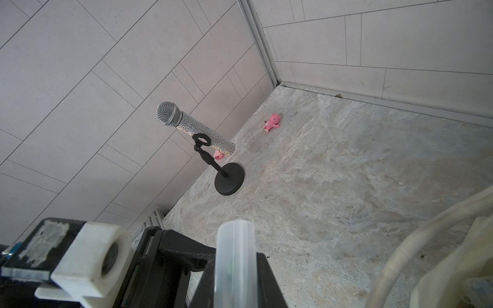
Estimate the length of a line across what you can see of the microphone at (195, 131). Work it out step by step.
Real size ≈ 23.1 cm
Endpoints: (158, 106), (230, 155)
Apparent size = √((230 − 158)² + (155 − 106)²) = 87 px
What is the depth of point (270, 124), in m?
0.616
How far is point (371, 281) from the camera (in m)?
0.312
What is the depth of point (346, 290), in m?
0.322
